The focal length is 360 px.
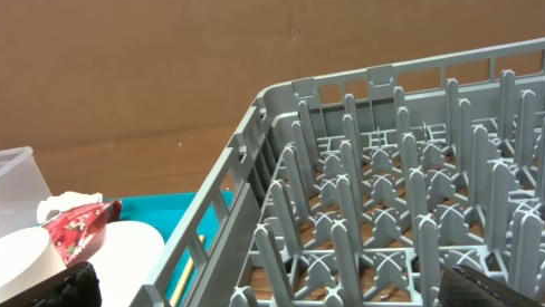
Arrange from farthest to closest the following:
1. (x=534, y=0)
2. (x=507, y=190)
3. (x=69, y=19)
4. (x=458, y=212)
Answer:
1. (x=69, y=19)
2. (x=534, y=0)
3. (x=458, y=212)
4. (x=507, y=190)

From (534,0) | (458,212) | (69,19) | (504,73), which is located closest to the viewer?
(458,212)

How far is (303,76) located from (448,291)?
0.534 metres

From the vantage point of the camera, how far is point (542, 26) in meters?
0.494

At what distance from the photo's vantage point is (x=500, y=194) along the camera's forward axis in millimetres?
250

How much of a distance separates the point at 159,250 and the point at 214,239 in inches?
4.37

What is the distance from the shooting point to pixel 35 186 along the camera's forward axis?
19.53 inches

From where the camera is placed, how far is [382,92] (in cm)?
44.3

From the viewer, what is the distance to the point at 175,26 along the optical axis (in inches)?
23.74

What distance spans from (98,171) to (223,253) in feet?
1.436

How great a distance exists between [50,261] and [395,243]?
0.291m

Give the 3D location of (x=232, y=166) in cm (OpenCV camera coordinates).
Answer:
(-3.7, 1.3, 34.3)

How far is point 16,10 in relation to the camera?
2.157 ft

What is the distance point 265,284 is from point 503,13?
481 millimetres

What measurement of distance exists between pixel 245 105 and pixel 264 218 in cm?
30.9

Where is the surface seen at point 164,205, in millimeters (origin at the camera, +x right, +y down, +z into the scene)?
(-138, 67, 465)

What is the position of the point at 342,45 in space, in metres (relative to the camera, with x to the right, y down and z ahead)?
(0.109, -0.169, 0.562)

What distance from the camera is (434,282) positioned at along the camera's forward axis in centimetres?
23.3

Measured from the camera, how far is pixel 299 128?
1.229ft

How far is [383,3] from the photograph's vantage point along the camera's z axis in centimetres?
52.1

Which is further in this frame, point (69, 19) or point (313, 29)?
point (69, 19)

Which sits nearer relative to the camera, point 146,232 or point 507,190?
point 507,190

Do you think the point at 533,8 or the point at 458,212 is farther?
the point at 533,8
